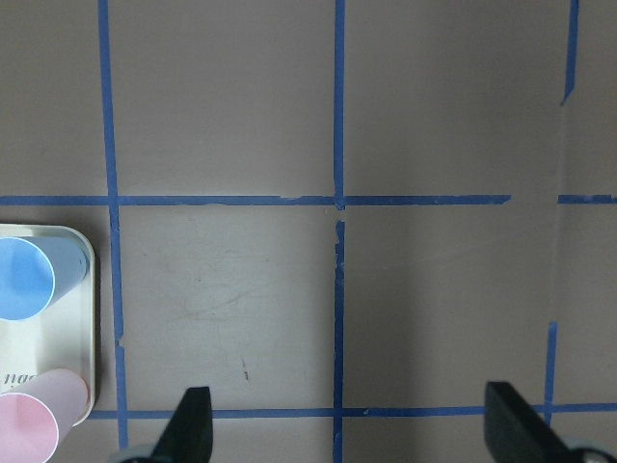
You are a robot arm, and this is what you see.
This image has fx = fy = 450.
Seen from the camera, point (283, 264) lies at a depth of 0.49 m.
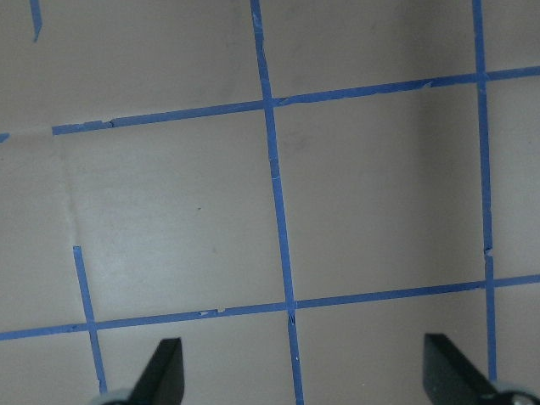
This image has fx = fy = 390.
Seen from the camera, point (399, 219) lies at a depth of 0.46 m.
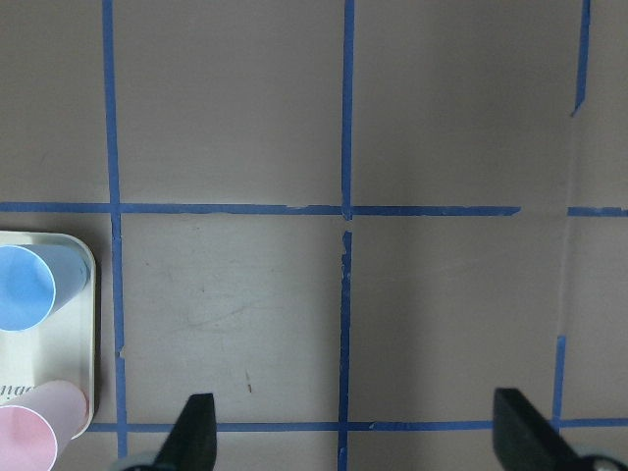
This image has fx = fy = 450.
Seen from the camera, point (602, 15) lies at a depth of 0.47 m.
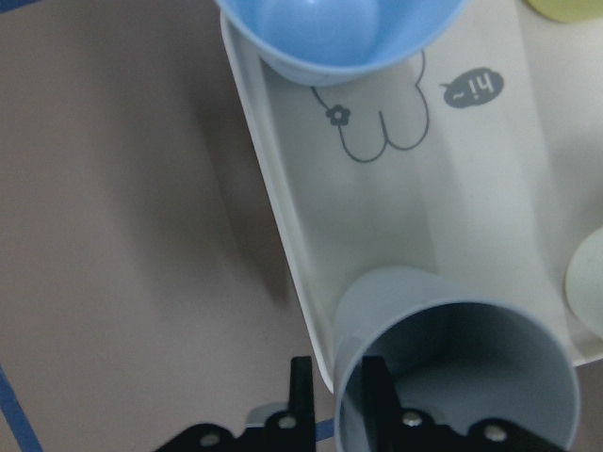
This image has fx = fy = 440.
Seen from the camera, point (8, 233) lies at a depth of 0.20 m.
